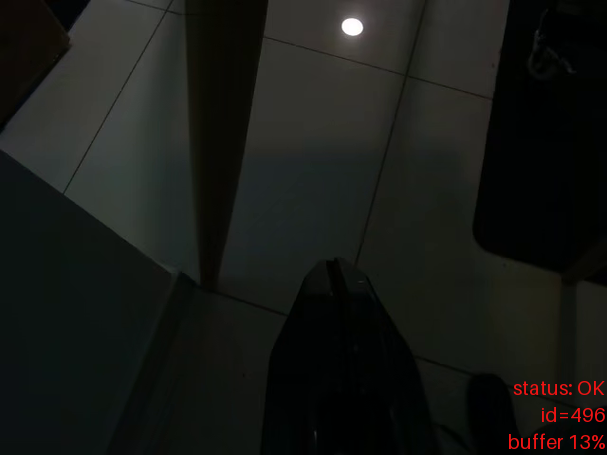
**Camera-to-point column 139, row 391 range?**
~535 millimetres.

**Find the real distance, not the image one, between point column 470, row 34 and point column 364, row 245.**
~584 millimetres.

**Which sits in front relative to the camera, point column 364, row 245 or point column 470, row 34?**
Point column 364, row 245.

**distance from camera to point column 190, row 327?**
~618 millimetres.

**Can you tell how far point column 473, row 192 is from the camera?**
~753 millimetres.

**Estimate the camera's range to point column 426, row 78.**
~831 millimetres.

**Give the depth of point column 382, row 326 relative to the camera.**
~72 millimetres.

